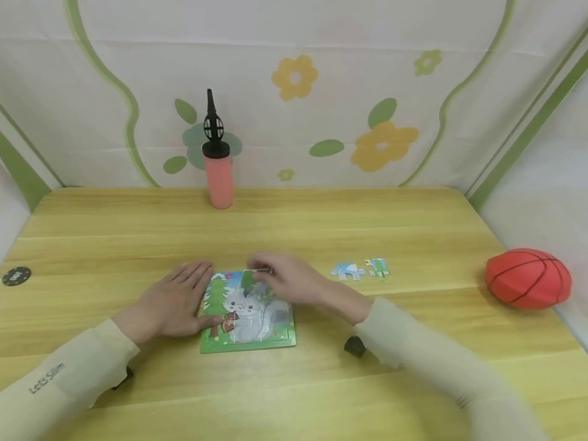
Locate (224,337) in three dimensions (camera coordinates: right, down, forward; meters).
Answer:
(-0.109, 0.204, 0.444)

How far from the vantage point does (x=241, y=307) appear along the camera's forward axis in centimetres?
48.2

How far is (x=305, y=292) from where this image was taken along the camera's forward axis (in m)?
0.393

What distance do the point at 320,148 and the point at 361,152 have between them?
0.334ft

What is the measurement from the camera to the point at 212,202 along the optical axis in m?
0.619

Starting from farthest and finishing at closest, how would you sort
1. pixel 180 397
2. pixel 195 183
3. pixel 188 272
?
pixel 195 183 > pixel 188 272 > pixel 180 397

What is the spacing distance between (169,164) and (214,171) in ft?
0.427

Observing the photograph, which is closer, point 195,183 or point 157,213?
point 157,213

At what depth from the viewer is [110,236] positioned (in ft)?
1.701

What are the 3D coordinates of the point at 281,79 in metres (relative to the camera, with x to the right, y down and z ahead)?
(-0.022, -0.270, 0.491)

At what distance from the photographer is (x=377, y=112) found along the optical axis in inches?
23.08

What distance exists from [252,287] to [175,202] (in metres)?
0.296

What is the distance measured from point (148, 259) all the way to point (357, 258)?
1.326 ft

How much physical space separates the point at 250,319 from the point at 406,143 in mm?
543

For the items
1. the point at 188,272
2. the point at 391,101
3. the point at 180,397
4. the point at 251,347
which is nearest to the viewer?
the point at 180,397

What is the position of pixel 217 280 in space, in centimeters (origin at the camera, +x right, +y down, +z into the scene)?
(-13.8, 12.1, 51.1)

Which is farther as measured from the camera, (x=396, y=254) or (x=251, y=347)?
(x=396, y=254)

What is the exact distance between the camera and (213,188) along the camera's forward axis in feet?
1.908

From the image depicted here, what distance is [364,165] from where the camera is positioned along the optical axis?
694mm

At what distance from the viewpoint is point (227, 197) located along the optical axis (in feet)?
1.984

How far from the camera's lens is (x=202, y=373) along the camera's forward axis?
414 mm

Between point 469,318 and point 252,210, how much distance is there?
0.485 meters

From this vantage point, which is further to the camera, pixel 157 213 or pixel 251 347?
pixel 157 213
